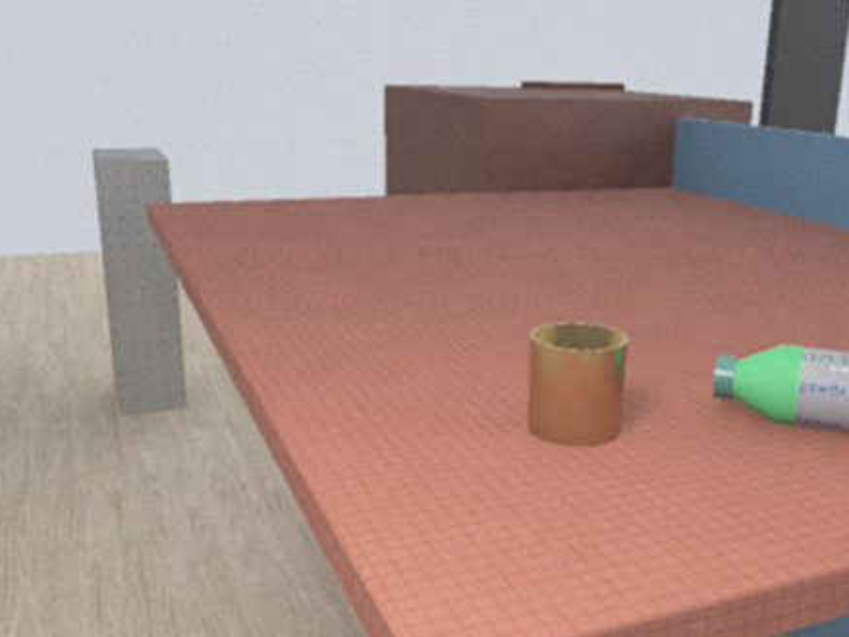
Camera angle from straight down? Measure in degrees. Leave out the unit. 75
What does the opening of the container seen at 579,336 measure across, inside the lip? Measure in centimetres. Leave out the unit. 6.0
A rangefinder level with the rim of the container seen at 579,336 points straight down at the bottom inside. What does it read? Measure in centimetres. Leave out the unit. 5.6
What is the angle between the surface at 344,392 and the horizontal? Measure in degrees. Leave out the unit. 0
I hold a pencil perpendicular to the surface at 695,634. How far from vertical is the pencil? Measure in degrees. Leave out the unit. 90
